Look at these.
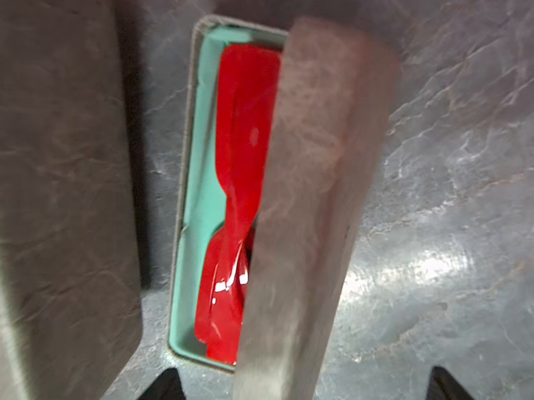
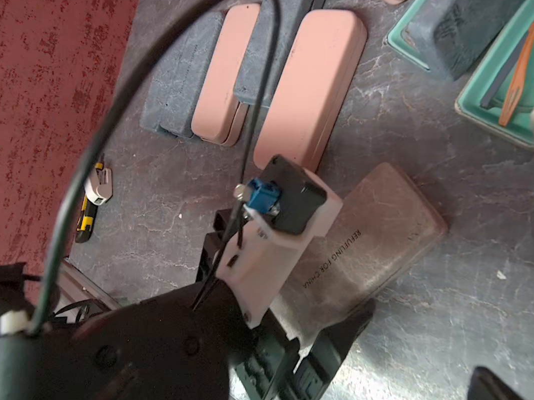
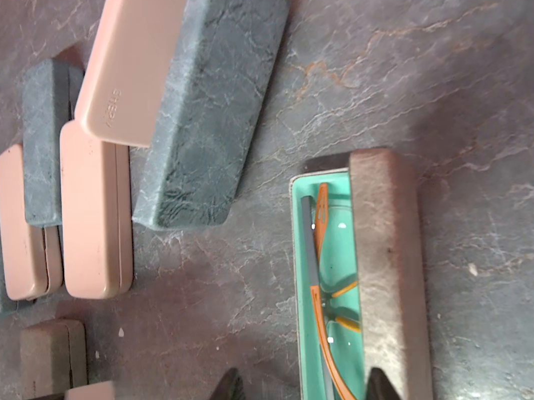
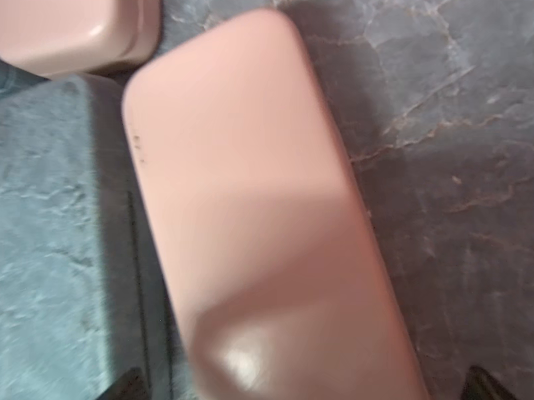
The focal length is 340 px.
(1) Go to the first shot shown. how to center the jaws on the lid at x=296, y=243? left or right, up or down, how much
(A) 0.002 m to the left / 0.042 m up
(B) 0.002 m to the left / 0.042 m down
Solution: A
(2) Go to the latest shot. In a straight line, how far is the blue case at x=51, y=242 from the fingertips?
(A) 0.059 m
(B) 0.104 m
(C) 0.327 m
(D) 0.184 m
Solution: B
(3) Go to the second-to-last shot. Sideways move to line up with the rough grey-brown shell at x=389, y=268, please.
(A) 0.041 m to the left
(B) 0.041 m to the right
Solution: B
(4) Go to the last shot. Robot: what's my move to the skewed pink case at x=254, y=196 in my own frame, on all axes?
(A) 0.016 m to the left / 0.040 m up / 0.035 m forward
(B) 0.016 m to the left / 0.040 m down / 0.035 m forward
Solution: A
